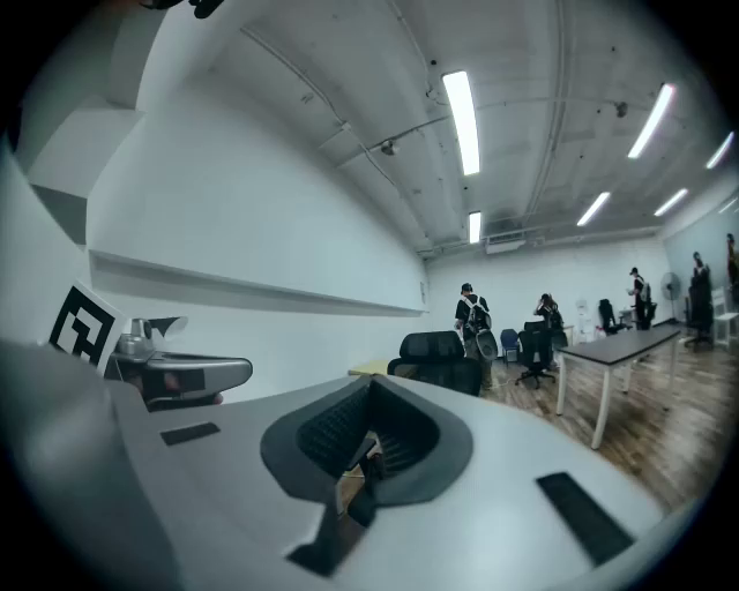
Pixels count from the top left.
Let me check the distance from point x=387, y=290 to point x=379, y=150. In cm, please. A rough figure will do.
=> About 194 cm.
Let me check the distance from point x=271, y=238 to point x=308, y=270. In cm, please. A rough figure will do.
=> About 39 cm.
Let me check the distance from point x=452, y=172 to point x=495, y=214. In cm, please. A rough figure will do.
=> About 186 cm.
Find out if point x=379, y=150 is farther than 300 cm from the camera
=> No.
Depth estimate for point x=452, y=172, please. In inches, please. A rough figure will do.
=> About 87 in.
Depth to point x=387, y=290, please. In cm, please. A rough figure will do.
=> About 257 cm.
